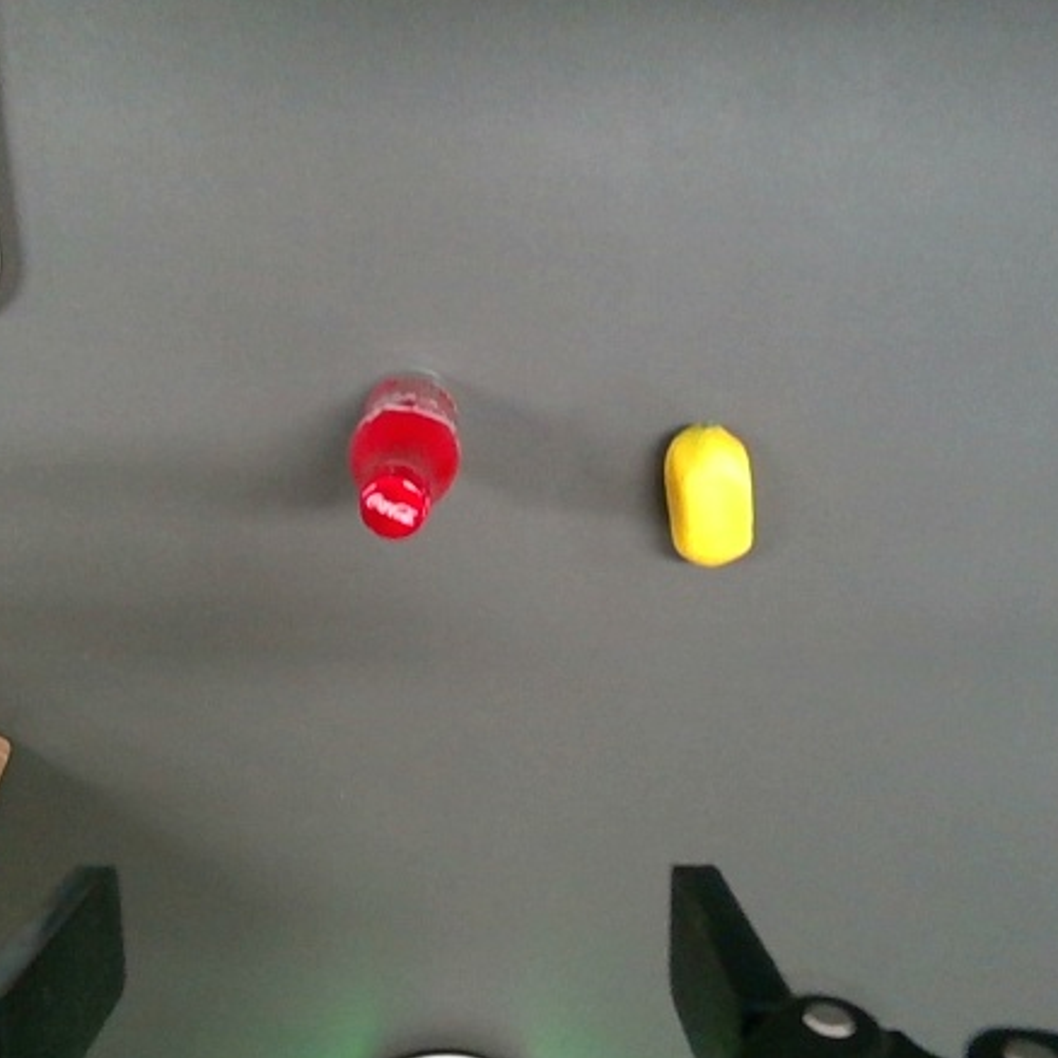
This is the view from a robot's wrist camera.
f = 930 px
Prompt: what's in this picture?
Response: A small bottle with a red Coca-Cola cap and a yellow oblong object on a grey surface, with dark gripper fingers at the bottom edge.

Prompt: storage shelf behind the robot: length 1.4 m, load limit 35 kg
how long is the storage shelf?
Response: The storage shelf is 1.4 m long.

Prompt: How much length does the item near column 708, row 493 have (meters)?
Response: 0.078

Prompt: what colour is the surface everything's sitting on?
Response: Grey

Prompt: Ignore everything else; how wide is the item near column 708, row 493 (meters)?
Response: 0.048

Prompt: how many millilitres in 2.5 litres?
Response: 2500 ml

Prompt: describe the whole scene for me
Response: It's a view down onto a plain grey surface with a red-capped Coca-Cola bottle standing left of centre and a smooth yellow oblong object to its right. Two dark gripper fingers reach in from the bottom corners, with a faint green glow between them. Bits of other things just show at the left edge.

